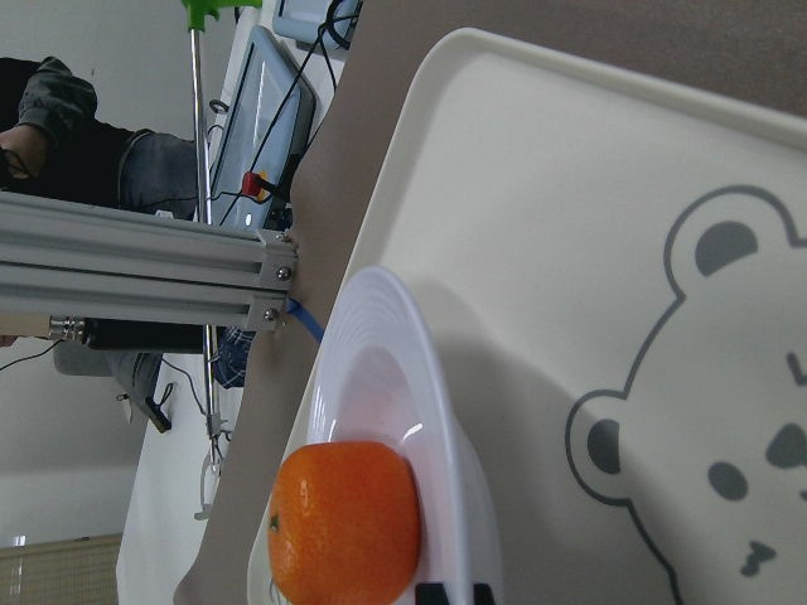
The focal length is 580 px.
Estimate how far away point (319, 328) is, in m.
0.363
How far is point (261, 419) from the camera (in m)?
0.432
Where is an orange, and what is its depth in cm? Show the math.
Position in the image: (343, 504)
Endpoints: (270, 523), (419, 523)
Span in pixels = 419 - 270 = 149 px
True span ≈ 5.1 cm
Distance = focal length · true span / span in pixels = 580 · 5.1 / 149 = 19.9 cm
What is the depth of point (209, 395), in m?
0.812
